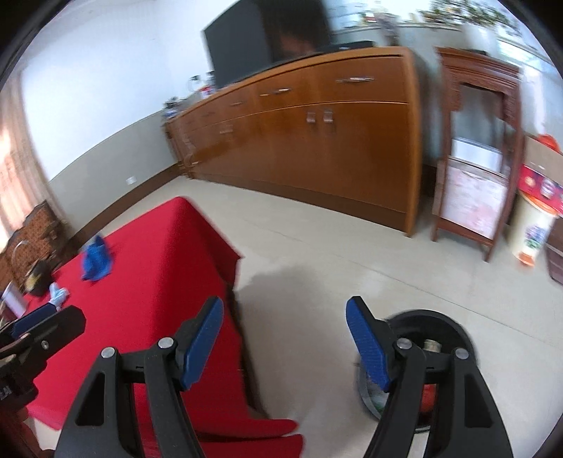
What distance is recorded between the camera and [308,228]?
1040mm

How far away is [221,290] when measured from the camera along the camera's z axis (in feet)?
1.682

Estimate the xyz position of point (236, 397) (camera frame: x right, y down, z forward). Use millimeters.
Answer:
(-80, 261, 289)

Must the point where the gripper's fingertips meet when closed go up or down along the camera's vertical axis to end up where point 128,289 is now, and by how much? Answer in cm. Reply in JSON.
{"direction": "down", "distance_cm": 3.6}

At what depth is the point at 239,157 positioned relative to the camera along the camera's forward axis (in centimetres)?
137.3

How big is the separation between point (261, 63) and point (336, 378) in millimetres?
1647

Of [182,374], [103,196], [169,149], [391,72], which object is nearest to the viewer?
[182,374]

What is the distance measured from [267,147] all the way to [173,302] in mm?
1068

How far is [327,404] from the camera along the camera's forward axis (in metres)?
0.440

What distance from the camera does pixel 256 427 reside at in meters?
0.223

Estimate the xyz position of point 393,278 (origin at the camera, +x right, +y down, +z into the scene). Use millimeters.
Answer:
(397, 130, 703)

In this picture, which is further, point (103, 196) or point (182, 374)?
point (103, 196)

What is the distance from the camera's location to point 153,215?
18.13 inches

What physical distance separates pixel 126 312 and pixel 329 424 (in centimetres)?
51.9

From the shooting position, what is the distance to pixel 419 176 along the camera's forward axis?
25.87 inches

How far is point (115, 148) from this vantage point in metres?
1.827

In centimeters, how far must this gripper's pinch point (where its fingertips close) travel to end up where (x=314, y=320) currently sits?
58.0

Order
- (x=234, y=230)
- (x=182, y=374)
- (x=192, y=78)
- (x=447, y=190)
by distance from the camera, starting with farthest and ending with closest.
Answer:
(x=192, y=78) → (x=234, y=230) → (x=447, y=190) → (x=182, y=374)

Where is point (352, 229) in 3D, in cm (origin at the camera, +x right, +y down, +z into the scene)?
(31.8, -6.0, 96.3)

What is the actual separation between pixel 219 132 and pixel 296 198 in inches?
29.84

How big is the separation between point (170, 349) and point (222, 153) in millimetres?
1641

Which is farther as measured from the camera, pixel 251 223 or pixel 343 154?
pixel 251 223

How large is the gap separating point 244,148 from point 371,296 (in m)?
1.126

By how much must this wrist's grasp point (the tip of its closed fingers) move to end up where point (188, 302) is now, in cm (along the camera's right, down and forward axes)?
(-15.0, 5.7, 17.8)

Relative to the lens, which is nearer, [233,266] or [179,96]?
[233,266]

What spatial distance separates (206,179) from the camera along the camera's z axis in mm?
1978

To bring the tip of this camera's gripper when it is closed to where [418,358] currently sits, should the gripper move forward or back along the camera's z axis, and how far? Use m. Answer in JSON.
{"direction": "back", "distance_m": 0.067}
